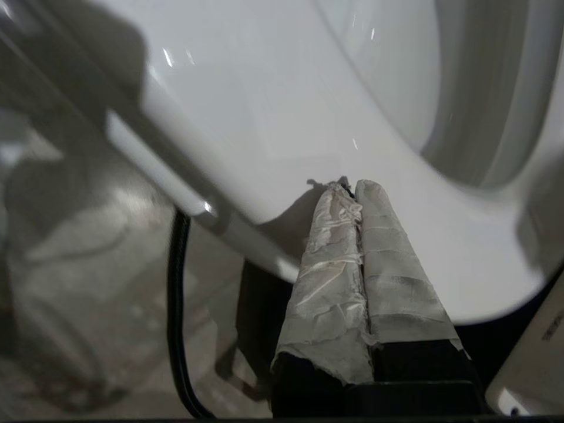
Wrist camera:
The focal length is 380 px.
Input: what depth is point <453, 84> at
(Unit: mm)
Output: It's 281 mm away.
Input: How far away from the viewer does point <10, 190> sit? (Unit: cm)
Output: Point <10, 190> sits about 44.9 cm away.
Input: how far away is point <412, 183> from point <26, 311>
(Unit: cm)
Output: Close to 49.6 cm.
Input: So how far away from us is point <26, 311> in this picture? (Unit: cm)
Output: About 48.3 cm from the camera.
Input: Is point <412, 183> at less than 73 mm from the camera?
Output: No
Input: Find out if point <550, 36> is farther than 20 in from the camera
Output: No
